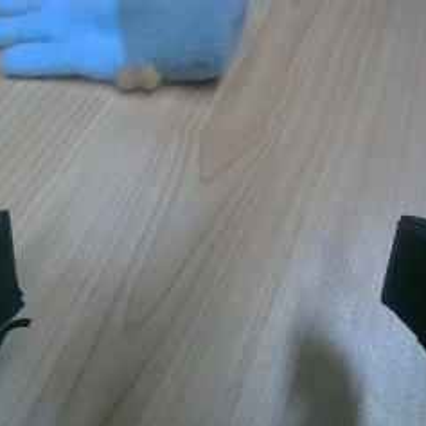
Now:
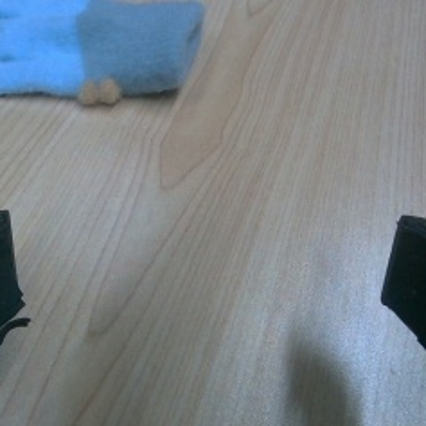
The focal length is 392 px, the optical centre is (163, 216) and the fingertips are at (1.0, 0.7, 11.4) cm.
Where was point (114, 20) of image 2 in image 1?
[156, 3]
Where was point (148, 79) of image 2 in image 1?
[190, 66]
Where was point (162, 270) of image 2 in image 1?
[201, 265]
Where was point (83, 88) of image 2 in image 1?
[122, 73]
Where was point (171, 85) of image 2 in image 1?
[214, 73]
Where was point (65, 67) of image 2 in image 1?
[104, 50]
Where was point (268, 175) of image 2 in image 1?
[312, 172]
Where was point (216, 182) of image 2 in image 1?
[258, 176]
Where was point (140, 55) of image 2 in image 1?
[182, 40]
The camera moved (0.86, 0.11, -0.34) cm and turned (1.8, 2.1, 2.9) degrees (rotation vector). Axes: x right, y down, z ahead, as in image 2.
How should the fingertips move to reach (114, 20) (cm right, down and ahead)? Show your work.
Match in image 1: (156, 3)
Lens distortion: small
Without the rotation = (156, 3) rotated by (-1.8, -2.1, -2.9) degrees = (132, 19)
Parallax in x = 132 − 114 = 18 px
Pixels from centre = 132 − 163 = -31 px
Depth = (focal length × move right − pixels from centre × move ahead) ÷ parallax = (392 × 0.86 − (-31) × (-0.34)) ÷ 18 = (337.12 − 10.54) ÷ 18 = 326.58 ÷ 18 = 18.1 cm
Right of the camera = (x − centre x) × depth ÷ focal length = (114 − 163) × 18.1 ÷ 392 = -2.3 cm
Down from the camera = (y − centre y) × depth ÷ focal length = (20 − 216) × 18.1 ÷ 392 = -9.1 cm
From the fingertips = (right, down, depth) − fingertips = (-2.3, -9.1, 18.1) − (1.0, 0.7, 11.4) = (-3.3, -9.8, 6.7) cm
Between the fingers? no
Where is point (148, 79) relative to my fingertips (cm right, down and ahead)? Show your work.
Match in image 1: (190, 66)
Lens distortion: small
Without the rotation = (190, 66) rotated by (-1.8, -2.1, -2.9) degrees = (168, 79)
Parallax in x = 168 − 148 = 20 px
Pixels from centre = 168 − 163 = 5 px
Depth = (focal length × move right − pixels from centre × move ahead) ÷ parallax = (392 × 0.86 − 5 × (-0.34)) ÷ 20 = (337.12 − (-1.7)) ÷ 20 = 338.82 ÷ 20 = 16.9 cm
Right of the camera = (x − centre x) × depth ÷ focal length = (148 − 163) × 16.9 ÷ 392 = -0.6 cm
Down from the camera = (y − centre y) × depth ÷ focal length = (79 − 216) × 16.9 ÷ 392 = -5.9 cm
From the fingertips = (right, down, depth) − fingertips = (-0.6, -5.9, 16.9) − (1.0, 0.7, 11.4) = (-1.6, -6.6, 5.5) cm
Between the fingers? no
